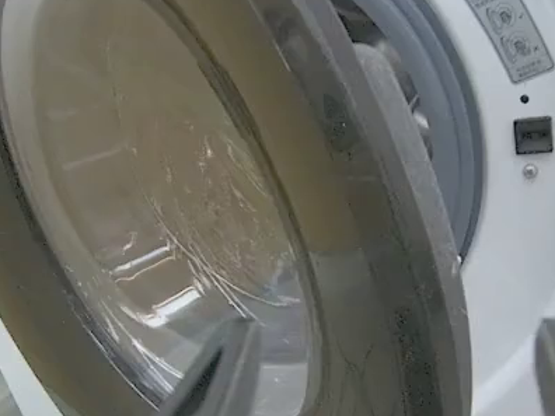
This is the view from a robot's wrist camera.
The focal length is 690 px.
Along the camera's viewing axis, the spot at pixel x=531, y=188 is 41.6 cm out.
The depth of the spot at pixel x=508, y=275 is 44.2 cm.
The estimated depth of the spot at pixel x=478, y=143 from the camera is 42.5 cm.
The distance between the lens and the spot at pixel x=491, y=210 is 43.4 cm.
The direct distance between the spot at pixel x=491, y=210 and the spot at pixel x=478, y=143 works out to 4.5 cm.
